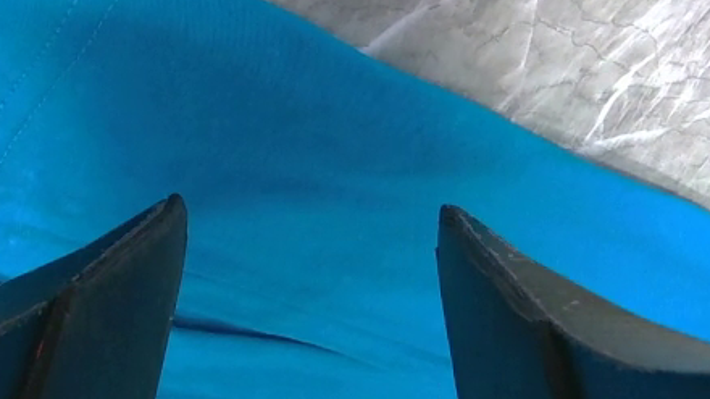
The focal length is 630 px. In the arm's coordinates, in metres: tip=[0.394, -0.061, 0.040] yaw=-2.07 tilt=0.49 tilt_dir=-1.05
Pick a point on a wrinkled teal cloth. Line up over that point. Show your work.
Wrinkled teal cloth: pixel (102, 79)
Spot straight below the gripper: (288, 163)
Error right in the picture ≈ -0.044 m
Error up in the picture ≈ 0.028 m
Picture right, in the arm's axes = (cos(yaw), sin(yaw)) = (cos(-2.07), sin(-2.07)) = (-0.479, -0.878)
Picture up, in the arm's axes = (-sin(yaw), cos(yaw)) = (0.878, -0.479)
Move = error right * picture right + error up * picture up = -0.044 * (-0.479, -0.878) + 0.028 * (0.878, -0.479) = (0.046, 0.025) m
Target = tip + move = (0.394, -0.061) + (0.046, 0.025) = (0.440, -0.036) m
Length of the move = sqrt(0.046^2 + 0.025^2) = 0.052 m
Lined up before the move (within 0.02 m)? 0.052 >= 0.02, so no
